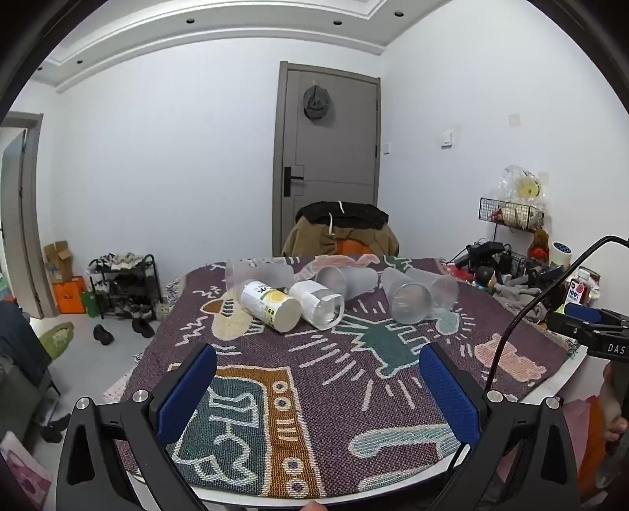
> Approaching the frosted cup seen at (405, 297) to sweep it over to the yellow-and-white labelled cup seen at (271, 305): come at it from the left or right, in camera terms?
right
> If this shot were printed on clear film and looked at from the back, would the frosted cup seen at (405, 297) appear on the right or left of the yellow-and-white labelled cup seen at (271, 305)?
left
